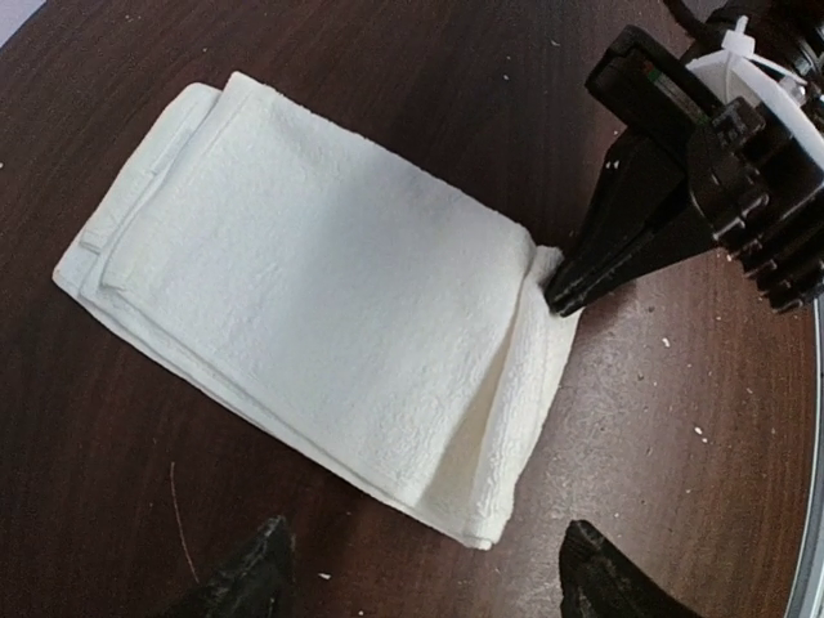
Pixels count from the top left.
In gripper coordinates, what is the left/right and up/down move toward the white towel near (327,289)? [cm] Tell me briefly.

You'd move 4.1 cm left and 2.7 cm up.

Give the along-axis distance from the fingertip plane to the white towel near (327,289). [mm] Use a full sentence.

The axial distance from the jaws to the white towel near (327,289) is 101 mm.

